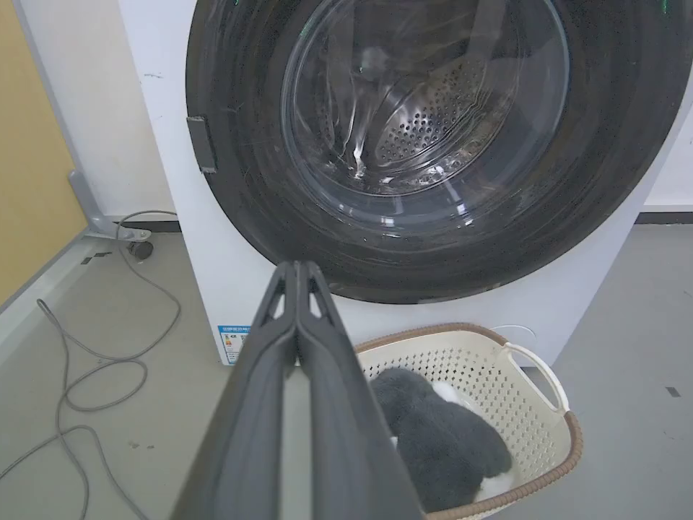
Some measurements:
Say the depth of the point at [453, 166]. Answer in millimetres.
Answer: ~478 mm
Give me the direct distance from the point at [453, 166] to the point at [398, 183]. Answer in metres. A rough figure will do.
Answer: ~0.07 m
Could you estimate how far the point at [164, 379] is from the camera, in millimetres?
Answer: ~678 mm
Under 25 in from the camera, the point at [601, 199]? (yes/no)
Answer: Yes
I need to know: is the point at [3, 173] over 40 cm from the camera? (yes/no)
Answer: Yes
